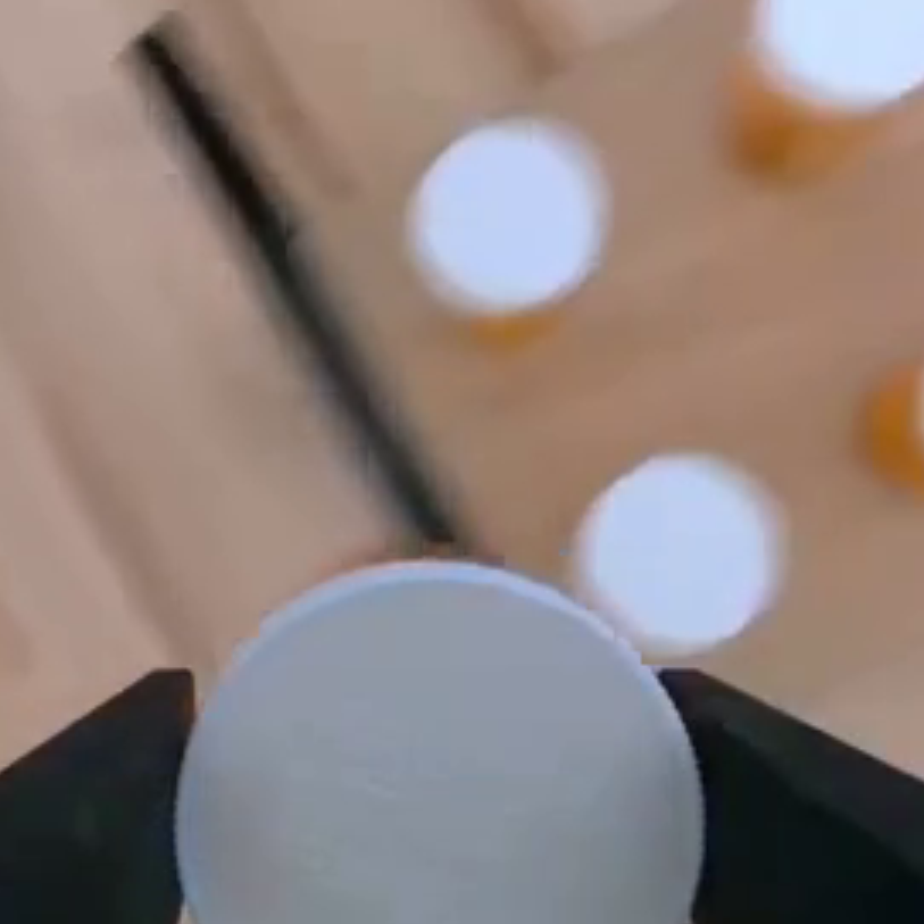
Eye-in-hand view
### width of the white cap at pixel (513,192)? (Unit: cm) A rough figure will do.
5 cm

### Camera-to-white cap at pixel (513,192) range? (Unit: cm) A rough figure will do.
27 cm

